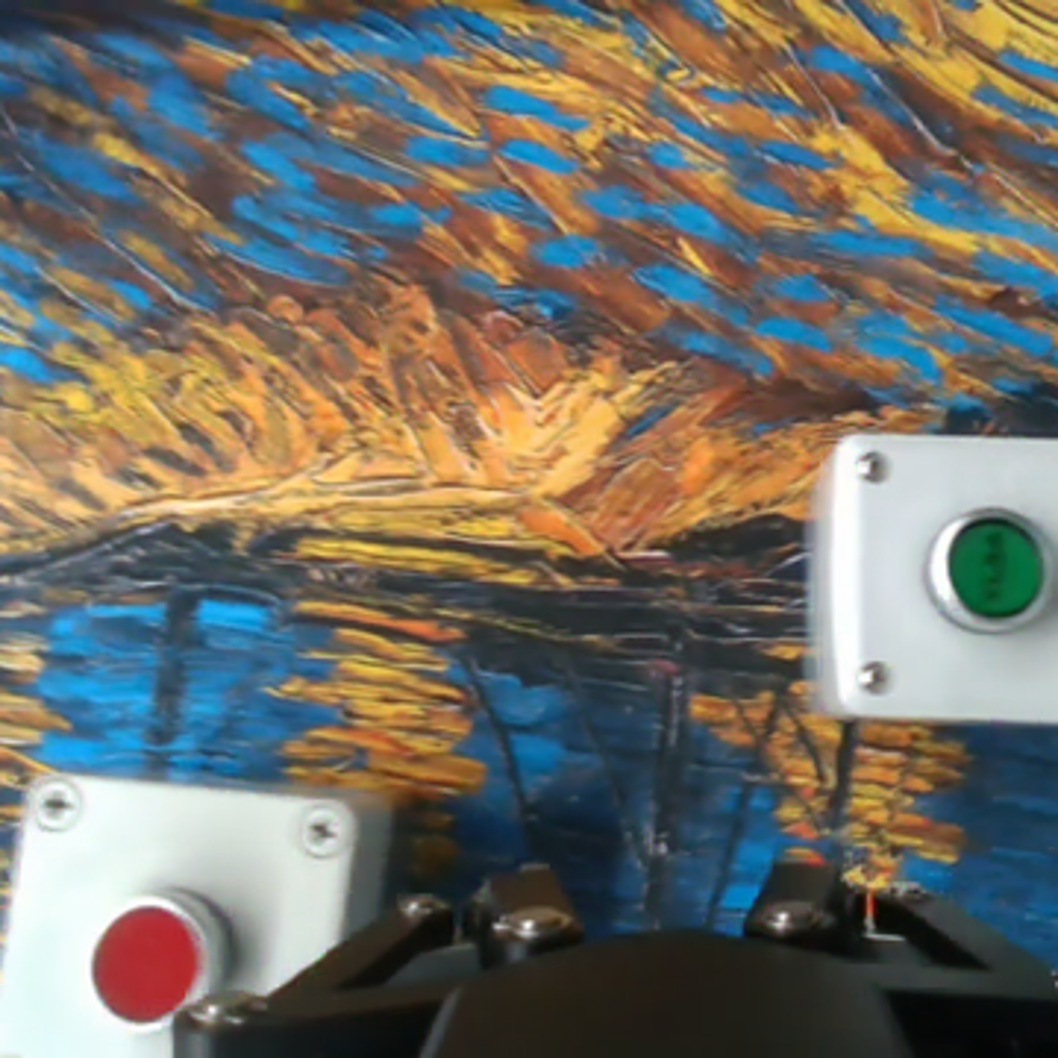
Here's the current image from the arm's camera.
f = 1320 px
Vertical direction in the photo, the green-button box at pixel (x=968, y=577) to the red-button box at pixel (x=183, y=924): down.
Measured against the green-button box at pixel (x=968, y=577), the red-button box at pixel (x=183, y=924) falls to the left in the image.
